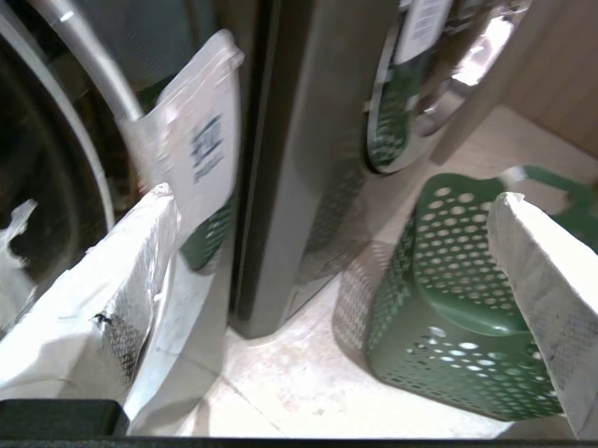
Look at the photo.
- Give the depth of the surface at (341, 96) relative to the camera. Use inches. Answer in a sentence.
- The surface at (341, 96) sits 13.6 inches from the camera.
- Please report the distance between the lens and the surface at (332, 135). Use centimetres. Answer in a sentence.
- Looking through the camera, the surface at (332, 135) is about 37.8 centimetres away.
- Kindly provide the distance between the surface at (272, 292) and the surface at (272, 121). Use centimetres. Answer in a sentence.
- Measured in 3D, the distance from the surface at (272, 292) to the surface at (272, 121) is 30.5 centimetres.
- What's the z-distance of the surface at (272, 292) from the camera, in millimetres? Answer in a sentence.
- Relative to the camera, the surface at (272, 292) sits at a depth of 571 millimetres.
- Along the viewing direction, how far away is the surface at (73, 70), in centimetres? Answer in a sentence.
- In camera coordinates, the surface at (73, 70) has a depth of 18.2 centimetres.
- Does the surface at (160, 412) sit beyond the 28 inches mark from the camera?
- no
